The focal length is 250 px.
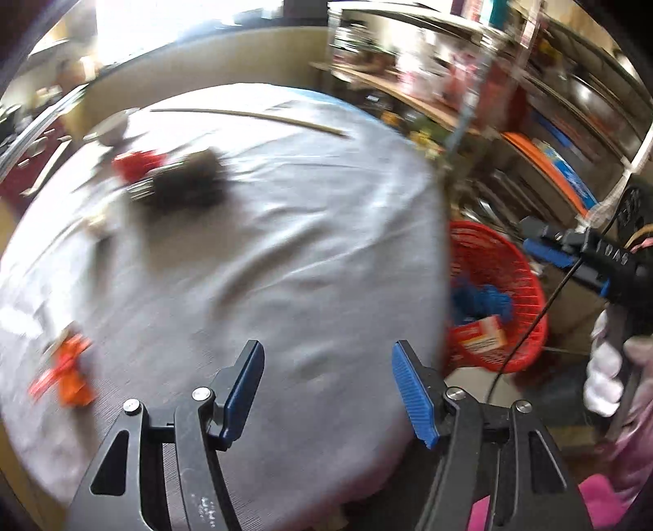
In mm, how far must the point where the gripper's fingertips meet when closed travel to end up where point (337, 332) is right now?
68

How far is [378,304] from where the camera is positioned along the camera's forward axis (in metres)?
0.21

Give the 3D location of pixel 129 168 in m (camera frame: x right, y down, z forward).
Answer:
(-0.276, -0.157, 0.244)

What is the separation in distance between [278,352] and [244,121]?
395 millimetres

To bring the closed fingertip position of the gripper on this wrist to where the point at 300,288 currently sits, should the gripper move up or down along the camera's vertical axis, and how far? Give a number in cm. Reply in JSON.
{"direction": "up", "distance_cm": 2.8}

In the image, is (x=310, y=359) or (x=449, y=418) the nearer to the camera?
(x=449, y=418)

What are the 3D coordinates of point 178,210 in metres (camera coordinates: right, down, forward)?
(-0.173, -0.082, 0.249)

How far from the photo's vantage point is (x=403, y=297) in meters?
0.22

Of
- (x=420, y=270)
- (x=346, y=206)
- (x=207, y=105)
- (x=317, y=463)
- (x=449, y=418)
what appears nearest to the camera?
(x=449, y=418)

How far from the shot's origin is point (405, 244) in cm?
24.3

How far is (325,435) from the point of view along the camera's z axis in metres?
0.16

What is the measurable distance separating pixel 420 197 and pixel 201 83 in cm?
145.2

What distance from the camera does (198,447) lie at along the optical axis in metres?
0.05

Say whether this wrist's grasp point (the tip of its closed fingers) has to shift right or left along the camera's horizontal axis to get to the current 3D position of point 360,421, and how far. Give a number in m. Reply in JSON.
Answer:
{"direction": "right", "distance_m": 0.026}

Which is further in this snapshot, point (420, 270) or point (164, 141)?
point (164, 141)

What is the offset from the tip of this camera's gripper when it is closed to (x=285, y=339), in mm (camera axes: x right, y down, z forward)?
(-31, 11, 61)

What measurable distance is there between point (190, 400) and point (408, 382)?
0.274ft

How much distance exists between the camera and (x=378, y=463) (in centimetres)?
15.0

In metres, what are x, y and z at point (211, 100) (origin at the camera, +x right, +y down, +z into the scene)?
(-0.266, -0.420, 0.426)

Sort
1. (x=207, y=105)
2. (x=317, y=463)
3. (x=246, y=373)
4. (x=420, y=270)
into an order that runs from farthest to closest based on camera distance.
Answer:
(x=207, y=105), (x=420, y=270), (x=317, y=463), (x=246, y=373)

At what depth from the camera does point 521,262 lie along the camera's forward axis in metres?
0.34

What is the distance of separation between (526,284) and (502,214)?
28.4cm

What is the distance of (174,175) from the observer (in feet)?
0.73

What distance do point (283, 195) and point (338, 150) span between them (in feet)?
0.41

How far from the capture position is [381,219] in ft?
0.84

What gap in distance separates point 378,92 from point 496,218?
0.74m

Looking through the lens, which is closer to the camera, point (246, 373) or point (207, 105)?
point (246, 373)
